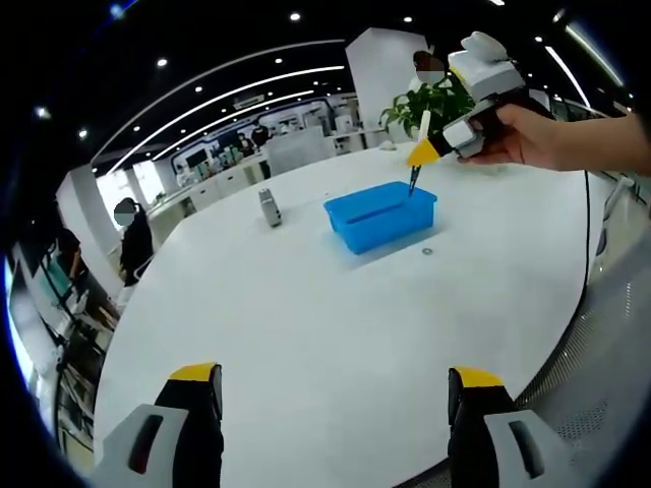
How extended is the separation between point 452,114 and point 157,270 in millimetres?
1034

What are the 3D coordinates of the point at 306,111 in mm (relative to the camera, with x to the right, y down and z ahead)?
(-722, -3641, 4201)

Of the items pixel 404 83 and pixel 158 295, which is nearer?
pixel 158 295

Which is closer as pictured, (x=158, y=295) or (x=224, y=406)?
(x=224, y=406)

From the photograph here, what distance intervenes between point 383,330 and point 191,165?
540.0 centimetres

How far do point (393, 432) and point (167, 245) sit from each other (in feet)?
2.937

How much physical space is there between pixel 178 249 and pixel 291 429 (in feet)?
2.163

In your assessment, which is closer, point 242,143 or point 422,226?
point 422,226

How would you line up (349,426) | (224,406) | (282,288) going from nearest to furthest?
(349,426), (224,406), (282,288)

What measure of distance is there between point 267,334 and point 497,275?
12.11 inches

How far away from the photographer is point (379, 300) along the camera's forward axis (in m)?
0.249

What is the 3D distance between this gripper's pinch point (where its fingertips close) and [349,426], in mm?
85

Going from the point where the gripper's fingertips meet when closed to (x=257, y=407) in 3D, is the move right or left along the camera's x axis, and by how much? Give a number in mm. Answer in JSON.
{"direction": "left", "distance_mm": 82}

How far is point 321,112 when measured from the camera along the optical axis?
4255 millimetres

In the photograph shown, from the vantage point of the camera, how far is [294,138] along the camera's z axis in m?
1.432

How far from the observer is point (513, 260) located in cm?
23.6

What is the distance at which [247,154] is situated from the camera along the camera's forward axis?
435.7 centimetres

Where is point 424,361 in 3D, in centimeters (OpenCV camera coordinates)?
(8.3, 9.3, 17.5)

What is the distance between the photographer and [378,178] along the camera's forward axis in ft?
1.979

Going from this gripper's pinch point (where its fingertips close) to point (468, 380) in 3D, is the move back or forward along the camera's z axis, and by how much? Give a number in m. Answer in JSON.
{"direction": "back", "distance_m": 0.039}

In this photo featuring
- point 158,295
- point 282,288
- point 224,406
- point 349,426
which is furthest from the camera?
point 158,295

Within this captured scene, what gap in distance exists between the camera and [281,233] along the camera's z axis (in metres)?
0.447

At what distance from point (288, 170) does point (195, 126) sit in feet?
15.035

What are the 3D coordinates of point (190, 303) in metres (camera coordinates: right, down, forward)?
(-0.270, 0.076, 0.326)

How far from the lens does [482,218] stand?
335 millimetres

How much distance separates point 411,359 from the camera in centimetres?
18.1

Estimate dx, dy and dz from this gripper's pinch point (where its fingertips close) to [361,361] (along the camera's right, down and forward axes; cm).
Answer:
(2.1, 3.8, 7.7)
